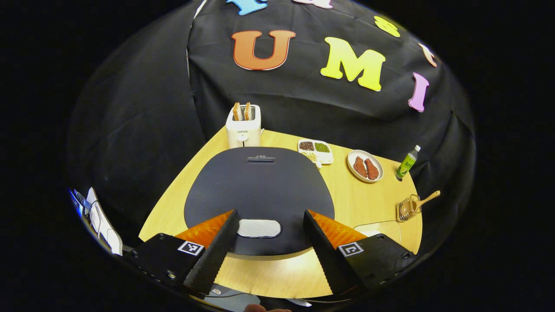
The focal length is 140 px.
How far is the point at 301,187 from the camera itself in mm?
190

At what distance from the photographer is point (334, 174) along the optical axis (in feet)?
1.553

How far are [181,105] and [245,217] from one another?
0.779 m

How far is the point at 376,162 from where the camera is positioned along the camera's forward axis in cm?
51.2

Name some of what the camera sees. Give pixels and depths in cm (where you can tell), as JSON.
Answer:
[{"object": "button", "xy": [259, 228], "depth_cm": 13.7}, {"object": "wooden spoon", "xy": [426, 200]}, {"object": "table", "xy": [373, 203], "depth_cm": 37.4}]

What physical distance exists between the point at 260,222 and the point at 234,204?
43 millimetres

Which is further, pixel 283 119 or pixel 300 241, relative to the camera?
pixel 283 119

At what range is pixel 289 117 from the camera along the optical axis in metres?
0.678

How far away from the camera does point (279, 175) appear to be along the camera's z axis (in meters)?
0.207

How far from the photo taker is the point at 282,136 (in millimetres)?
640

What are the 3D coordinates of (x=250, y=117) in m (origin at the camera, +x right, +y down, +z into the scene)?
(-0.091, -0.169, 0.469)

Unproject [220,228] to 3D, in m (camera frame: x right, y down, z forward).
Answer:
(-0.049, 0.070, 0.100)

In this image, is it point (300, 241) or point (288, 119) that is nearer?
point (300, 241)

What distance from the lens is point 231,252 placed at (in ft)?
0.357

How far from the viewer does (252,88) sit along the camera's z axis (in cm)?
59.4

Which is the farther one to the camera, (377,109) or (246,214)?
(377,109)

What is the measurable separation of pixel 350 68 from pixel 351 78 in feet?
0.207

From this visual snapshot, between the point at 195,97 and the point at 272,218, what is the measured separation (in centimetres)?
84.1
